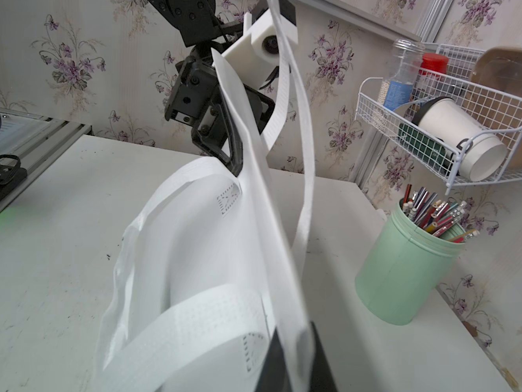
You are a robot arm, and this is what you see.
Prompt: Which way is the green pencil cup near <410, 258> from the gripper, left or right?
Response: Right.

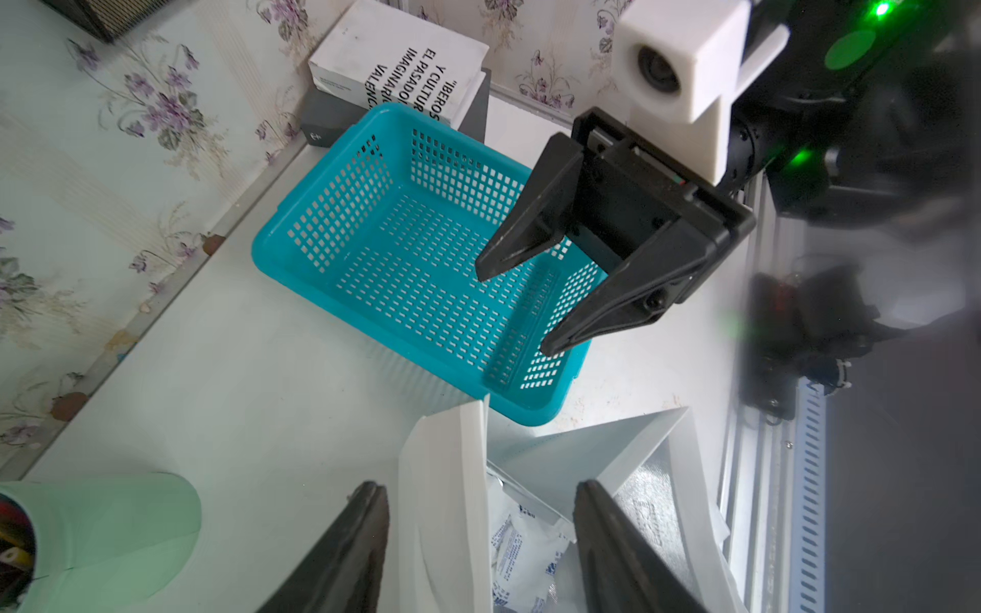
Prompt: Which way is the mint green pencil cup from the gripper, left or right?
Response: Left.

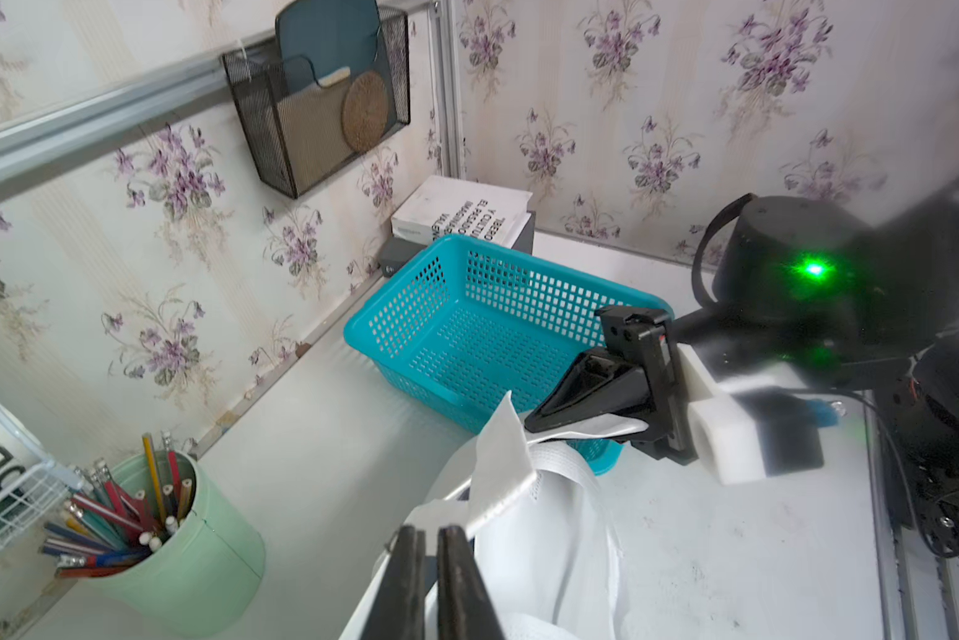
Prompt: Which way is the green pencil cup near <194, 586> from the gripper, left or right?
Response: Left.

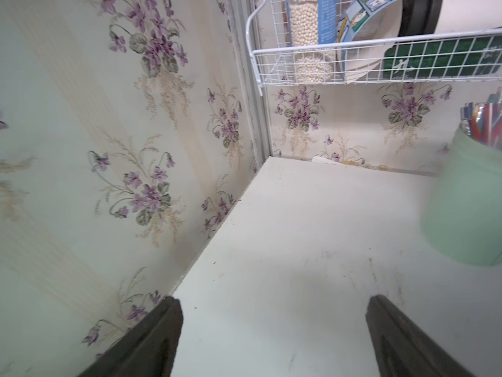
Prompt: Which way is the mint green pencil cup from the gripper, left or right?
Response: Right.

